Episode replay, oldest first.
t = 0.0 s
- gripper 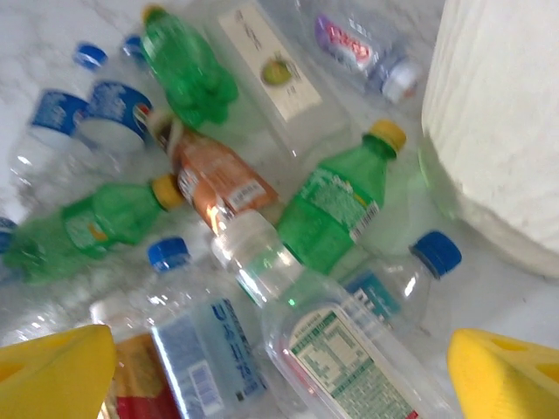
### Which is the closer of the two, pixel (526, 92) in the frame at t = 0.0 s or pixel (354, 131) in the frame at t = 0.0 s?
That's pixel (526, 92) in the frame at t = 0.0 s.

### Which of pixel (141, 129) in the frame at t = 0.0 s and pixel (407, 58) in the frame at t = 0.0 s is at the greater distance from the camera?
Looks like pixel (141, 129) in the frame at t = 0.0 s.

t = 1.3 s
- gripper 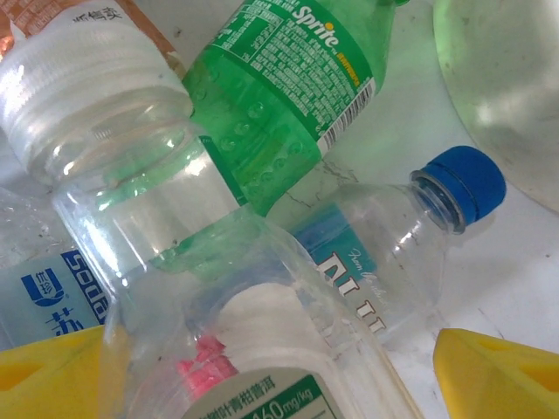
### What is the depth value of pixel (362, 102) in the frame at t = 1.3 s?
It's 12.5 cm away.

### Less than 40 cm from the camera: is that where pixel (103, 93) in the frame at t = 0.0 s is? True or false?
True.

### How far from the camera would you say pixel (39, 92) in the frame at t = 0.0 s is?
It's 40.6 cm away.

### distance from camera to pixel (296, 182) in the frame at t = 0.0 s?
Roughly 31.3 cm.

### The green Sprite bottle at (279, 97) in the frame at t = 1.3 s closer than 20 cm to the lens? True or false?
True.

